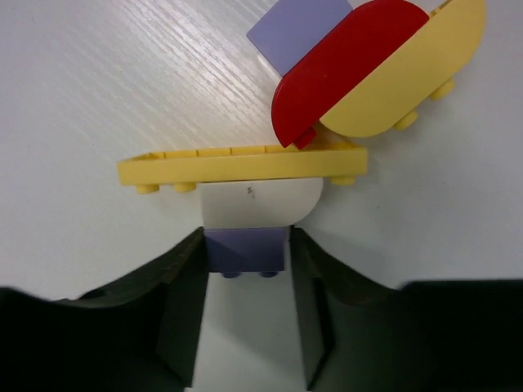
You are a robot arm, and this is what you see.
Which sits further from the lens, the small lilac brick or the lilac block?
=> small lilac brick
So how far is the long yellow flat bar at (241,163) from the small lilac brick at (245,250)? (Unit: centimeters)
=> 3.7
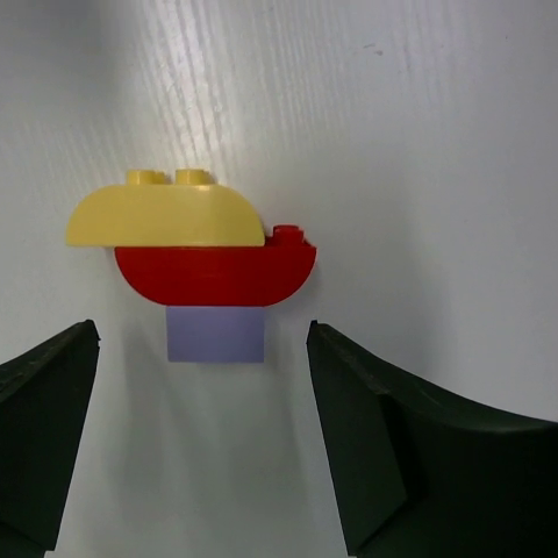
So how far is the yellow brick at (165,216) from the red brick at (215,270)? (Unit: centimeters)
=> 2.3
